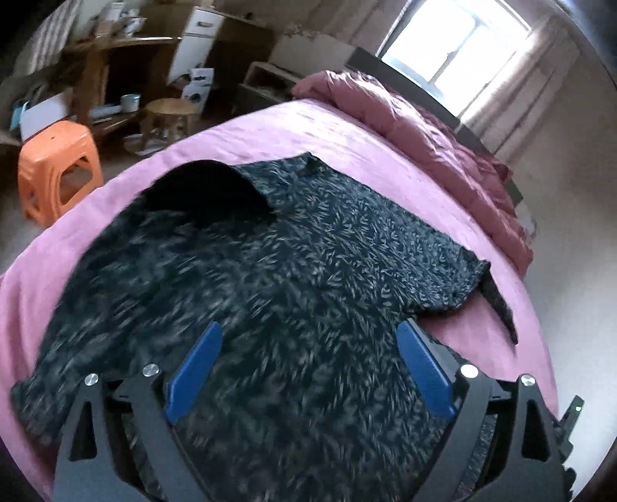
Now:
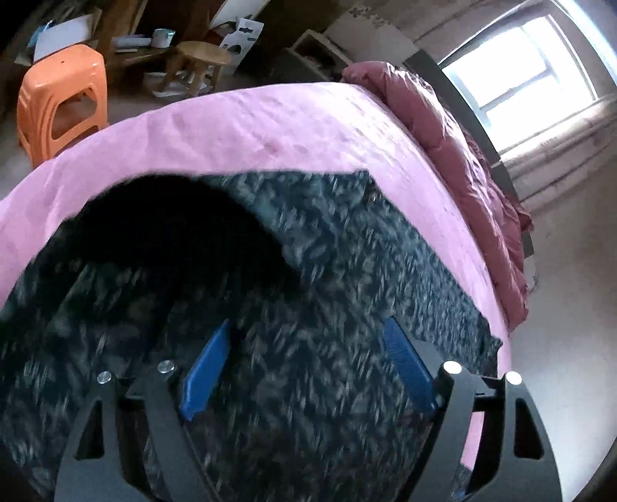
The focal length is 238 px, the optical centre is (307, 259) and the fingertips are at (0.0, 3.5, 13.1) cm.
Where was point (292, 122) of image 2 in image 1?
[255, 139]
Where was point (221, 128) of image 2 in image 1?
[210, 153]
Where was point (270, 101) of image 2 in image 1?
[235, 130]
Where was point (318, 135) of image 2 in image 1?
[276, 143]
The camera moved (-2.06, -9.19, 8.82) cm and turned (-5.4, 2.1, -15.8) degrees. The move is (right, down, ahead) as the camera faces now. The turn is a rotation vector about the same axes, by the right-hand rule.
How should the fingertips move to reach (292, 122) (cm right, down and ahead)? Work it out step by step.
Same point in image 1: (255, 139)
Lens distortion: too large to triangulate
Depth ≈ 25.1 cm
Right of the camera ≈ -1.7 cm
Down from the camera ≈ -16.4 cm
Offset = (right, down, depth) - fingertips = (-1.7, -16.4, 25.1) - (0.0, 3.5, 13.1) = (-1.7, -19.9, 12.0) cm
If I closed now, would that point be between the fingertips? no
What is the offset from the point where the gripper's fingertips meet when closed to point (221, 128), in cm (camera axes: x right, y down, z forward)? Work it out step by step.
Same point in image 1: (210, 153)
Lens distortion: too large to triangulate
Depth ≈ 18.3 cm
Right of the camera ≈ -7.8 cm
Down from the camera ≈ -12.0 cm
Offset = (right, down, depth) - fingertips = (-7.8, -12.0, 18.3) - (0.0, 3.5, 13.1) = (-7.8, -15.5, 5.2) cm
If I closed now, would that point be between the fingertips? no
